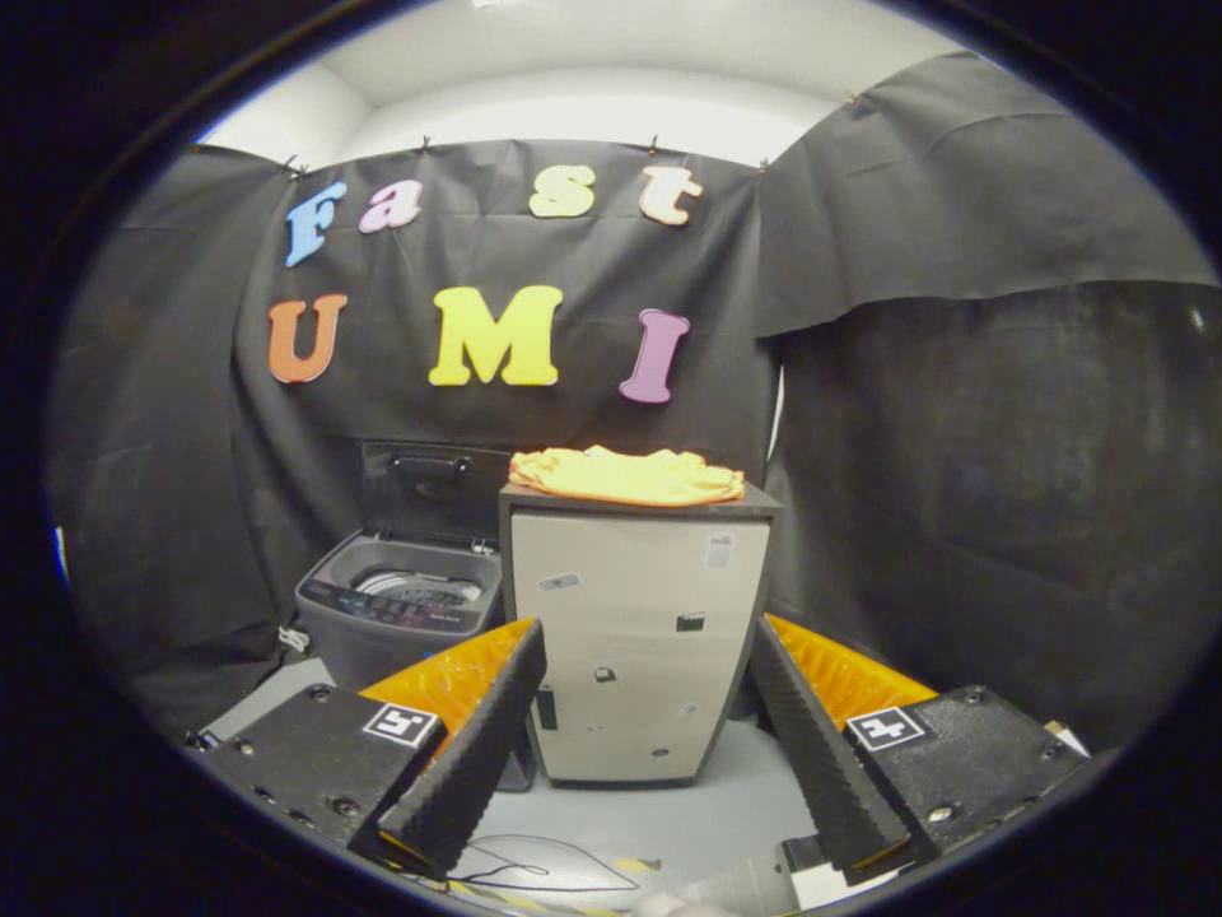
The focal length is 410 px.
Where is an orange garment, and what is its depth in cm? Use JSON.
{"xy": [625, 475], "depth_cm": 59.4}
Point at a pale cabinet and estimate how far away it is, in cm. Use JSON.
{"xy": [634, 637], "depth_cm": 57.5}
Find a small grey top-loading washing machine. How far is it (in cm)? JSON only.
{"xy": [400, 609], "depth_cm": 55.0}
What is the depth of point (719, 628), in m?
0.59
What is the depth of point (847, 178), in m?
0.61
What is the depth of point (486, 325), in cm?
97.9
